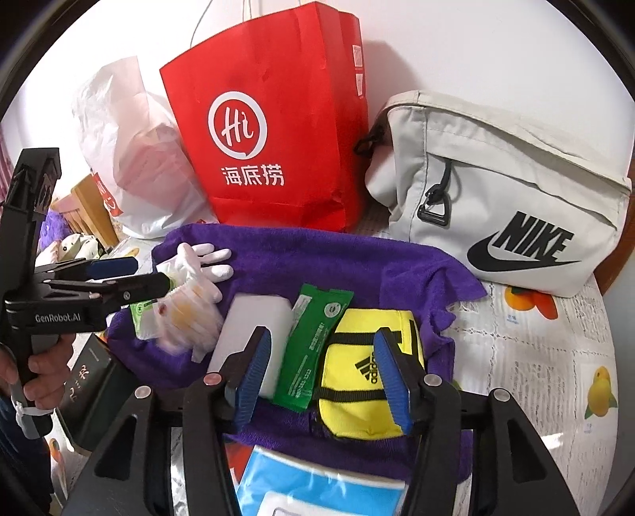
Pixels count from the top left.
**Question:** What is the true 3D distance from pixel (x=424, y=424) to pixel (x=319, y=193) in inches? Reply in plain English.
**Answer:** Close to 9.5 inches.

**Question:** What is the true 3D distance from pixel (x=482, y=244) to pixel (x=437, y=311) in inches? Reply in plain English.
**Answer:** Close to 3.4 inches.

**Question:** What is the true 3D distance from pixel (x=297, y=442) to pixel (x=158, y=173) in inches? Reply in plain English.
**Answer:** Close to 15.2 inches.

